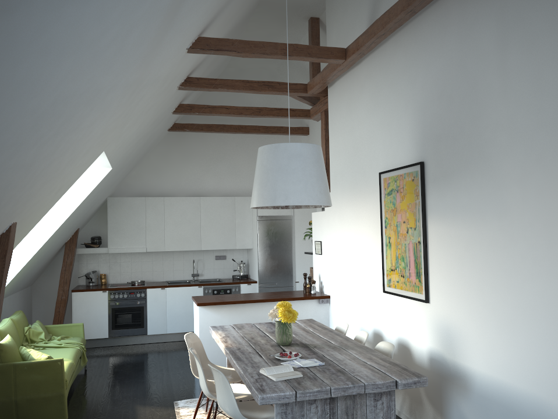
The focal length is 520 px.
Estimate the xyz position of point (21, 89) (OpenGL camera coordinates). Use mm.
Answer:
(-1151, 537, -2330)

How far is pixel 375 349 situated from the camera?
4.38 meters

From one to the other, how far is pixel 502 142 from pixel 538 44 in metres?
0.63

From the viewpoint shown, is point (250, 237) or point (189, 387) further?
point (250, 237)

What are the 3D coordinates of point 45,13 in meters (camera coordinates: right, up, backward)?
(-0.89, 0.75, -2.00)

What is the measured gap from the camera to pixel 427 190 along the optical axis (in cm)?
430

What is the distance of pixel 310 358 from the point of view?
12.8 ft

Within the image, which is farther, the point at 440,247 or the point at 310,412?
the point at 440,247

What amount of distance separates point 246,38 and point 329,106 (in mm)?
2379

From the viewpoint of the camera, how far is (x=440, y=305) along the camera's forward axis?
4121mm

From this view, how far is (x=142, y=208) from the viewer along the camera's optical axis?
8562mm

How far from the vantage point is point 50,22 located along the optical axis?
208 centimetres

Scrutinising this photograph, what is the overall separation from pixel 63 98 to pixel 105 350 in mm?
5829

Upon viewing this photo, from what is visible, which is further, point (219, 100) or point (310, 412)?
point (219, 100)

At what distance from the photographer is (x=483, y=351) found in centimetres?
359

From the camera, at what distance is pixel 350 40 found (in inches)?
230

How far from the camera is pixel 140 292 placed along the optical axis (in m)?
8.22

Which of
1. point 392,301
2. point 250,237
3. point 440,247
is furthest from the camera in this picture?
point 250,237

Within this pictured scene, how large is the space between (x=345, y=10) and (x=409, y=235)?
2.93 m

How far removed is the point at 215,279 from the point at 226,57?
3808mm

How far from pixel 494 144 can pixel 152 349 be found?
609 centimetres

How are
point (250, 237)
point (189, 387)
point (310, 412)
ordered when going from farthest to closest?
1. point (250, 237)
2. point (189, 387)
3. point (310, 412)

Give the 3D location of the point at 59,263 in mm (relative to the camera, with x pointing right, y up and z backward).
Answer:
(-3658, -902, -8627)
